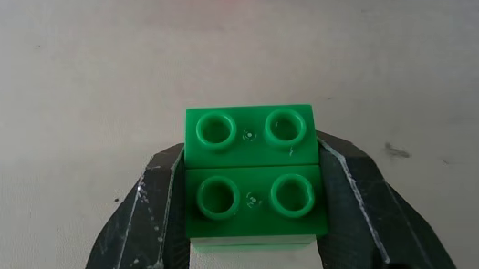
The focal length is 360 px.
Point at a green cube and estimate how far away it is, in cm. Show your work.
Position in the image: (243, 135)
Endpoints: (186, 138), (315, 134)
Apparent size = √((315 - 186)² + (138 - 134)²) = 129 px
Actual size ≈ 3.2 cm
Distance from the camera = focal length · actual size / apparent size = 360 · 3.2 / 129 = 8.9 cm
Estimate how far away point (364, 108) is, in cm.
13.1
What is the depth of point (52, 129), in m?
0.129
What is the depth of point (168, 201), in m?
0.069
